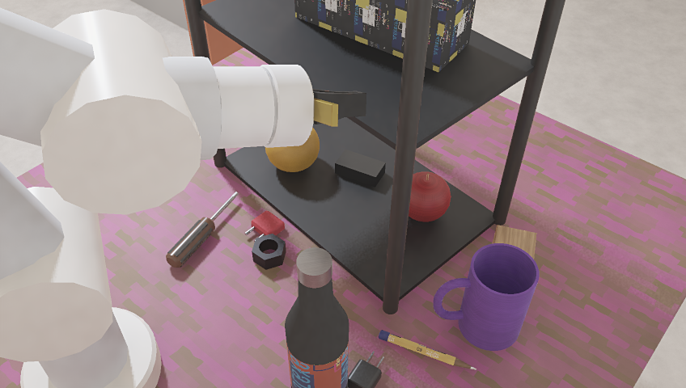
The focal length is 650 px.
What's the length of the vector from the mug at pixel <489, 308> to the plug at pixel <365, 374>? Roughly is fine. about 0.15 m
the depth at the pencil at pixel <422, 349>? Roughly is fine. about 0.74 m
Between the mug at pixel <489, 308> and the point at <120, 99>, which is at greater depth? the mug at pixel <489, 308>
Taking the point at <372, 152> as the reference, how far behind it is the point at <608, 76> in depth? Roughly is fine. about 1.29 m
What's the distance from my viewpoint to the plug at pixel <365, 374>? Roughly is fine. about 0.70 m
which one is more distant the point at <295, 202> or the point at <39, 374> the point at <295, 202>
